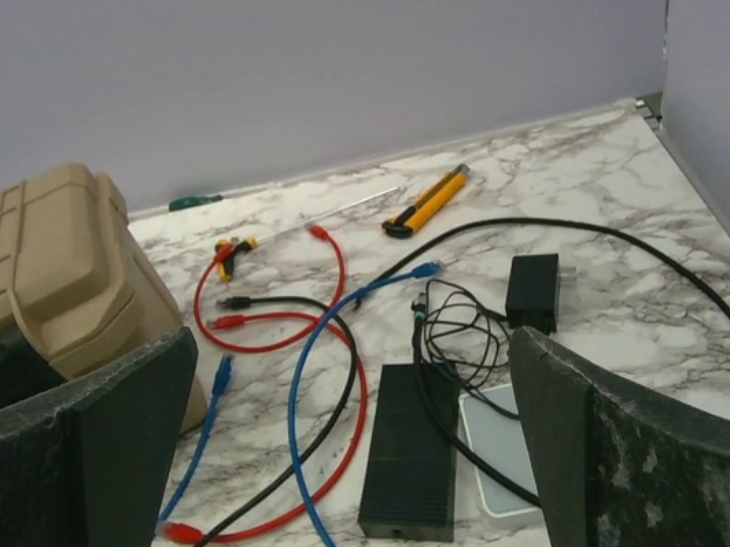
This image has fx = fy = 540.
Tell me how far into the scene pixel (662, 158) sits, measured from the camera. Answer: ~61.6 centimetres
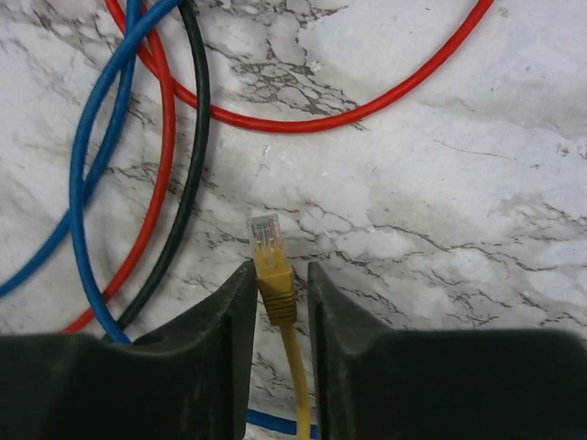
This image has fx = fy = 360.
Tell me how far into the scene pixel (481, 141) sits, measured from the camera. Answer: ~16.6 centimetres
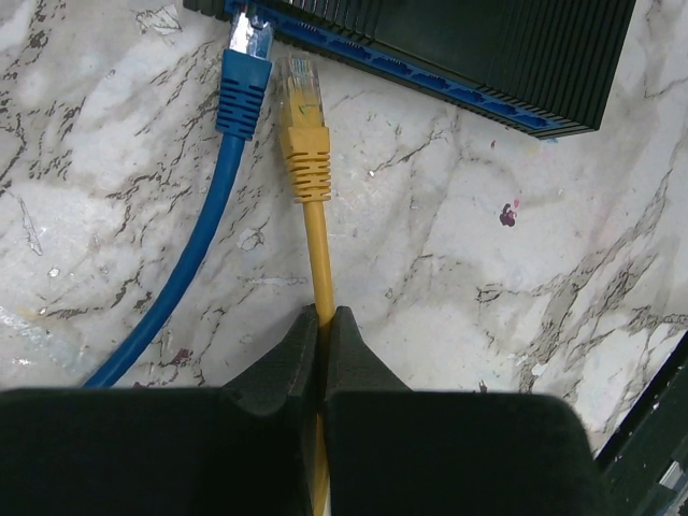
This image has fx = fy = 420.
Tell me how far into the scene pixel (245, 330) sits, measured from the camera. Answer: ~14.6 centimetres
